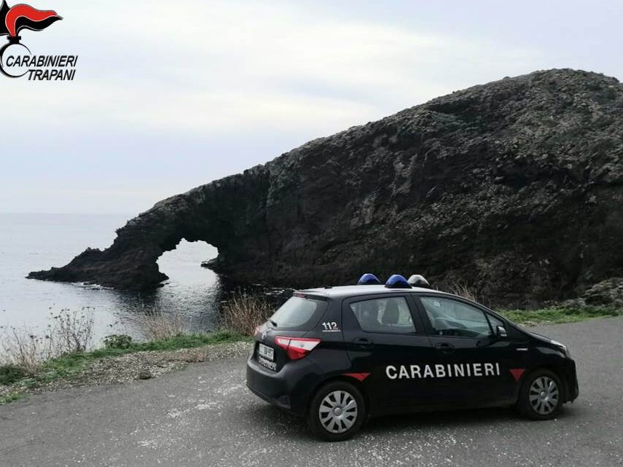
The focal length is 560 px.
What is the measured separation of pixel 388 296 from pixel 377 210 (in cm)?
4624

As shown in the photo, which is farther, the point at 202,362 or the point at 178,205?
the point at 178,205

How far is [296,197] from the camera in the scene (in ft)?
198

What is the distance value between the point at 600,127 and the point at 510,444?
38.0 metres

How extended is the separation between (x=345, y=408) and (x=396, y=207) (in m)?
45.3

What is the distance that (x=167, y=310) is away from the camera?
44751 mm

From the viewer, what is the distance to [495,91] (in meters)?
49.7

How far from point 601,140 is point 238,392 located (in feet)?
113

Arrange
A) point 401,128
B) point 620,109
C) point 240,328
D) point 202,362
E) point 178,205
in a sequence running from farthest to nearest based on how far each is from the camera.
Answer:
1. point 178,205
2. point 401,128
3. point 620,109
4. point 240,328
5. point 202,362

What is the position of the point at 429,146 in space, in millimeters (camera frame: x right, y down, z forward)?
(10467, -7754, 49066)

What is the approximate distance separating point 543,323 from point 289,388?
1020 centimetres

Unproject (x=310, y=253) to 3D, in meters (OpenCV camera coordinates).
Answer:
(-0.07, 2.14, 58.23)

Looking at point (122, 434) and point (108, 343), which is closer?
point (122, 434)

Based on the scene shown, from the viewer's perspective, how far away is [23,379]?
8362 millimetres

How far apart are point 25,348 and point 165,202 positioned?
58403 mm

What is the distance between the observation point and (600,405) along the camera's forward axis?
22.6ft

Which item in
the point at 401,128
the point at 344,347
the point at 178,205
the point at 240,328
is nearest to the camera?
the point at 344,347

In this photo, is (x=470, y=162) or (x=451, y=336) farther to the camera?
(x=470, y=162)

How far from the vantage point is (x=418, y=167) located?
48.9 meters

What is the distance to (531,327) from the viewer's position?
528 inches

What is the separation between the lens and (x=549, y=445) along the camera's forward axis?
18.1 feet

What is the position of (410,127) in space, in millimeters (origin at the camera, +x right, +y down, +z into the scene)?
(9172, -9846, 51246)

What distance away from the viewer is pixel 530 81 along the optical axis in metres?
48.2
